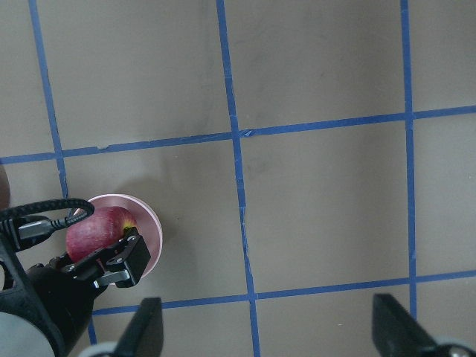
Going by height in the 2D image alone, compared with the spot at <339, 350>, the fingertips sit higher.
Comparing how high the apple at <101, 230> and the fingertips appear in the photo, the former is higher.
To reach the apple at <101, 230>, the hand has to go left.
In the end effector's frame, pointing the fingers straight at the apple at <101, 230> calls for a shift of 17 centimetres to the left and 2 centimetres down.
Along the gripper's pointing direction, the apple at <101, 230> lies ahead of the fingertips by 22 centimetres.
